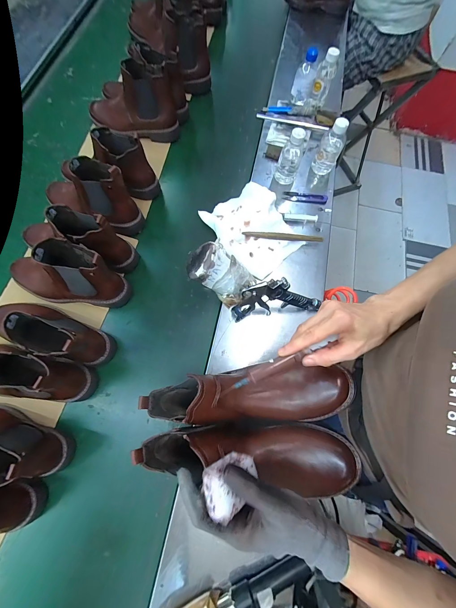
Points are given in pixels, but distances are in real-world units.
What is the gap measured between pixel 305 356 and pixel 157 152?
0.748 meters

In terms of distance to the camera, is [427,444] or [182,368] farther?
[182,368]

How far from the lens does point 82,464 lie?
491mm

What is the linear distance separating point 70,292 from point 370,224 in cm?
179.6

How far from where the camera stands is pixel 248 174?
729 millimetres

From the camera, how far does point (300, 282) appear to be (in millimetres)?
599

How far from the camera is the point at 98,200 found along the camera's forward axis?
56.9cm

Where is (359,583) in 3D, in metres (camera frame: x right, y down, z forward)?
(0.121, 0.257, 0.229)

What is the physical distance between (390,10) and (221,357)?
136.8cm

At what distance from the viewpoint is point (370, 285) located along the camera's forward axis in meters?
1.532

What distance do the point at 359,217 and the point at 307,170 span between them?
1173mm

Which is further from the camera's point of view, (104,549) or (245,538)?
(104,549)

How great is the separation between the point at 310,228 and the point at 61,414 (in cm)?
72.3

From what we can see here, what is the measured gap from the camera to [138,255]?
2.066 ft

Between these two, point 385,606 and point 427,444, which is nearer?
point 427,444

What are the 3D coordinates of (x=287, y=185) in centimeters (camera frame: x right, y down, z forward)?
(16.6, -33.2, 69.5)

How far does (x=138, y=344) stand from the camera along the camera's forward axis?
575 mm

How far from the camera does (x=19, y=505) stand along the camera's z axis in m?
0.421

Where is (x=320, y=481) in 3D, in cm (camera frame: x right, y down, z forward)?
(12.3, 23.7, 33.2)

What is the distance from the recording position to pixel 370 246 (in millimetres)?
1617

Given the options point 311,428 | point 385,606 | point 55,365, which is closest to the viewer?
point 385,606

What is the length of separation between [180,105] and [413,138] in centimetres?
209.6

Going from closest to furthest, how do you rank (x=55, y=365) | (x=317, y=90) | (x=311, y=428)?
(x=311, y=428), (x=55, y=365), (x=317, y=90)
